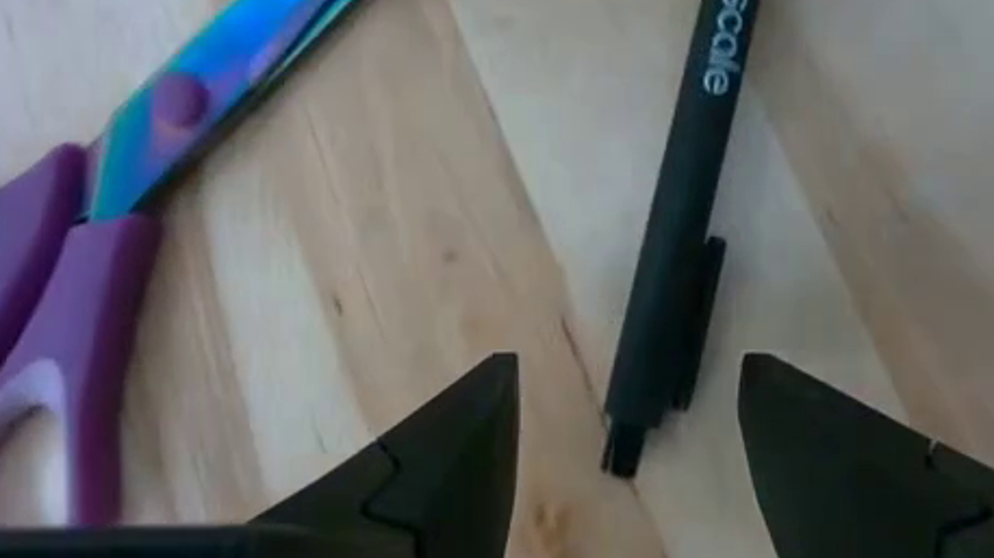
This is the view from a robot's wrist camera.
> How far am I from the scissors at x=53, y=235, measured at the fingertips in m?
0.107
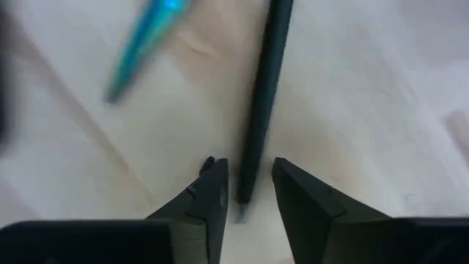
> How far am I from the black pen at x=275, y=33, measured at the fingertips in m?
0.061
